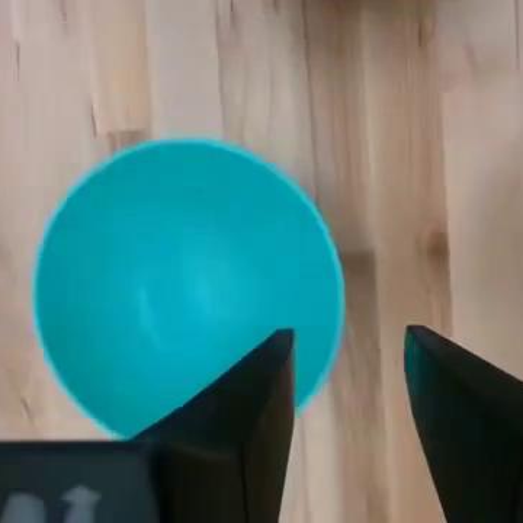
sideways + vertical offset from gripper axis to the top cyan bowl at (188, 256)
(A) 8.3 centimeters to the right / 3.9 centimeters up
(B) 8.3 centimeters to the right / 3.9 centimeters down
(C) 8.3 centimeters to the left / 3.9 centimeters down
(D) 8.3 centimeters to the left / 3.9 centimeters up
C

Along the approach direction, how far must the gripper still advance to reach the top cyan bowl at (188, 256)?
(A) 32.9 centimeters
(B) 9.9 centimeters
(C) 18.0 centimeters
C

